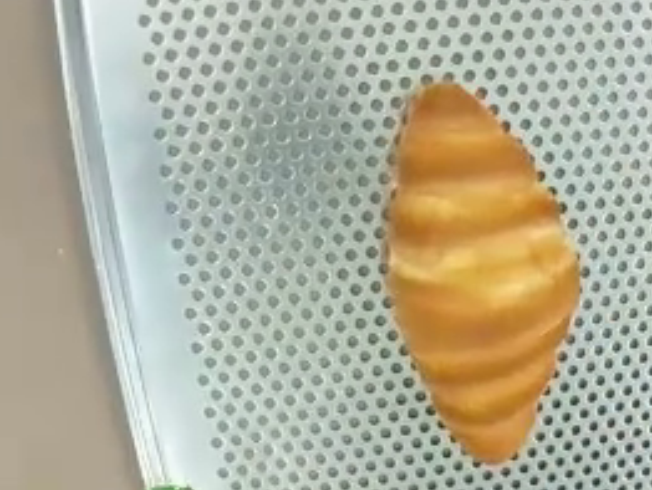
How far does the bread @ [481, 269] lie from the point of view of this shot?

Looks like 11.9 in.

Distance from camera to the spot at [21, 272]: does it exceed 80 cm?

No

